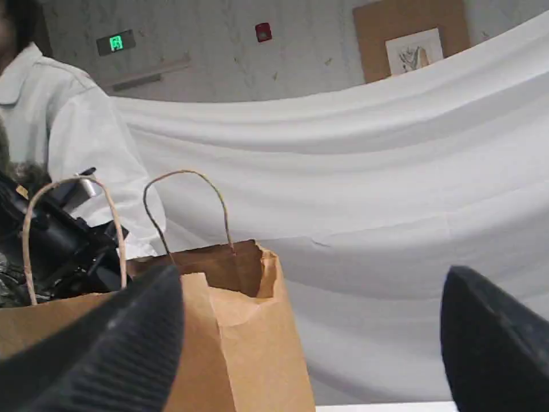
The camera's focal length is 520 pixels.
Query: For this image, determine the depth of the point at (445, 36).
Result: The point at (445, 36) sits about 11 ft away.
Query: what depth is the person at
Not visible? Then just say "can't see it".
Result: 3 ft from the camera.
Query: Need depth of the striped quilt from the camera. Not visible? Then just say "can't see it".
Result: can't see it
Query: What's the range from the camera to the point at (165, 130)?
Result: Around 5 ft.
